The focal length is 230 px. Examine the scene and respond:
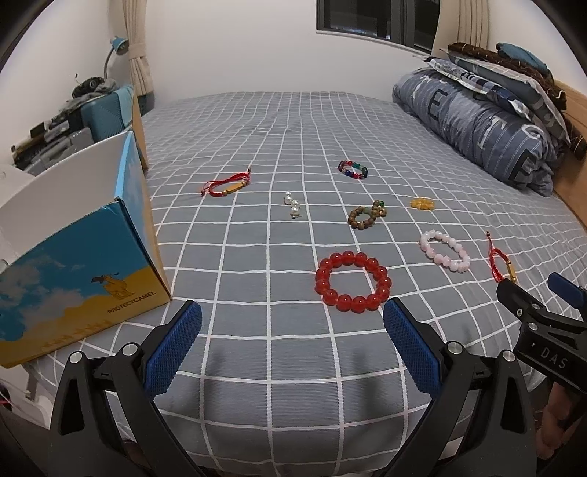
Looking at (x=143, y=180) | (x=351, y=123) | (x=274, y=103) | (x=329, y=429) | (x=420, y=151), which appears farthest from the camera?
(x=274, y=103)

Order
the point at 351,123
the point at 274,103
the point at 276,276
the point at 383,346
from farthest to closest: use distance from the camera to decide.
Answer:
the point at 274,103
the point at 351,123
the point at 276,276
the point at 383,346

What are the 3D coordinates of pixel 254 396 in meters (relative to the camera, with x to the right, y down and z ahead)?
(-0.026, 0.108, 0.129)

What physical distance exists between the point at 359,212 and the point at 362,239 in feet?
0.168

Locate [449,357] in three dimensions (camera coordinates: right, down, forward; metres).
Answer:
(0.056, 0.042, 0.058)

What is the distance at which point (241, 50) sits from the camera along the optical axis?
855 millimetres

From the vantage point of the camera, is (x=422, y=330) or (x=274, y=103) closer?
(x=422, y=330)

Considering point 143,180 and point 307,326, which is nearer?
point 307,326

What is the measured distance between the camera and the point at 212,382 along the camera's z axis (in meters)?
0.133

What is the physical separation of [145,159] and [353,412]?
556mm

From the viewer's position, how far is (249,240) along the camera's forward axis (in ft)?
0.823

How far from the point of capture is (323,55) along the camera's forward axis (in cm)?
88.6

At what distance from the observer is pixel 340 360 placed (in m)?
0.148

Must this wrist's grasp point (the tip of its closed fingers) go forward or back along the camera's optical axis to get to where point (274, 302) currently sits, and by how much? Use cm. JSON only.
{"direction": "forward", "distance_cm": 6.3}

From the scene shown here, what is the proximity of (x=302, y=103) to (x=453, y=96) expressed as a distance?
685 millimetres

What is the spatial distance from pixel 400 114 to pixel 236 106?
2.604ft

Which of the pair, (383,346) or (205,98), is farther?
(205,98)

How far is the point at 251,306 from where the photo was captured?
19.0 centimetres

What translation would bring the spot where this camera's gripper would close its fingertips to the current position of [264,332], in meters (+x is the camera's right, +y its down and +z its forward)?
(-0.022, 0.038, 0.039)

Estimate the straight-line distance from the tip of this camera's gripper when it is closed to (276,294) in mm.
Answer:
72

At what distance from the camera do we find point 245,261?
22.9 cm

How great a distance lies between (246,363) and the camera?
0.148 meters

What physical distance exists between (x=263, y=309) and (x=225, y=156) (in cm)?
38.4

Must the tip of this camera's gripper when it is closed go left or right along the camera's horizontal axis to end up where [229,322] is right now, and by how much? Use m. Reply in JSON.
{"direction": "left", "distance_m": 0.052}

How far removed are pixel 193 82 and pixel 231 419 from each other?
141.1 cm

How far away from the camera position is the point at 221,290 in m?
0.202

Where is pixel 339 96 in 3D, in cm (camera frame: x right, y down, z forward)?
(24.9, -74.8, 97.7)
